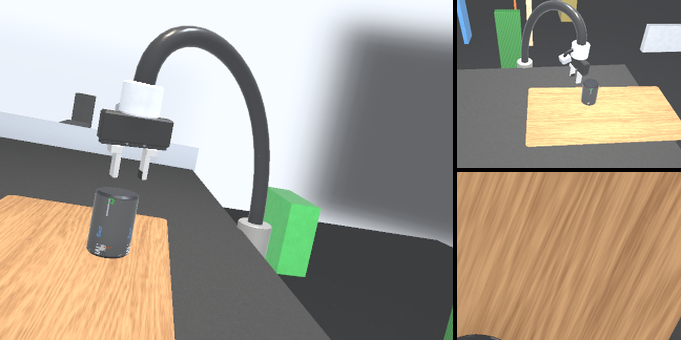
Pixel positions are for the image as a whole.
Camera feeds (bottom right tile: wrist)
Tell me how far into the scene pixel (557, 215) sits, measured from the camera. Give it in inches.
roughly 9.2 in

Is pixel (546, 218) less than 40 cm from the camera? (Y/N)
Y

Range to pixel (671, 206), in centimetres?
roughly 24.1 cm

